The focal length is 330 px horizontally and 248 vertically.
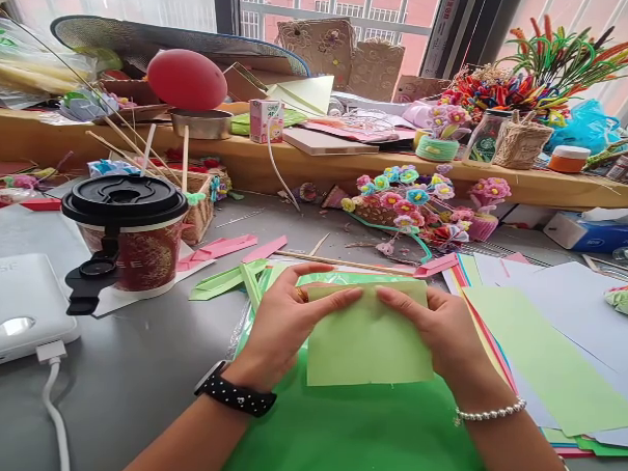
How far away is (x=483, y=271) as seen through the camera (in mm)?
444

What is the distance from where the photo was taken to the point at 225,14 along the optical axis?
94.7 cm

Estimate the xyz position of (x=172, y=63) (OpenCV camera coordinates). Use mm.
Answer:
(-208, -344, 520)

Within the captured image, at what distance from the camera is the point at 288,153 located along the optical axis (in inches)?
22.72

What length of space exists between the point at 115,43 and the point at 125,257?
891 mm

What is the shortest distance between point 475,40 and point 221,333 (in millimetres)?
1170

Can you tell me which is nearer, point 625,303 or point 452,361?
point 452,361

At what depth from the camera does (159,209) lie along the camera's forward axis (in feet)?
0.983

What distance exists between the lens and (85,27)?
785mm

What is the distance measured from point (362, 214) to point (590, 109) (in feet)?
1.968

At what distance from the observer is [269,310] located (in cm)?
26.9

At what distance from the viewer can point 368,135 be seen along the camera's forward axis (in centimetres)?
68.2

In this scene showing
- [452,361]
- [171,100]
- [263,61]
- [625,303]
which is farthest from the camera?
[263,61]

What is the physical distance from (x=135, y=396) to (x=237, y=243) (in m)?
0.249

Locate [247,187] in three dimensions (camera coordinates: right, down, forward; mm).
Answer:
(-125, -126, 666)

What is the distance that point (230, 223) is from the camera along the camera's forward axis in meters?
0.537

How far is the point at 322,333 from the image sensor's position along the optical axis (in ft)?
0.914

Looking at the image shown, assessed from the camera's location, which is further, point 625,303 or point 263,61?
point 263,61

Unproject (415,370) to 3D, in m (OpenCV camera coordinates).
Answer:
(0.083, 0.145, 0.261)

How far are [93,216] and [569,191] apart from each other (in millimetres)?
688

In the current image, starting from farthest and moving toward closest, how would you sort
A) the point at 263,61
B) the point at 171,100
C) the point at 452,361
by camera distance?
the point at 263,61 > the point at 171,100 > the point at 452,361

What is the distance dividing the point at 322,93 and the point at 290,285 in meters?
0.794

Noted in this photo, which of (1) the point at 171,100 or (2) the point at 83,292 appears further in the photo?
(1) the point at 171,100
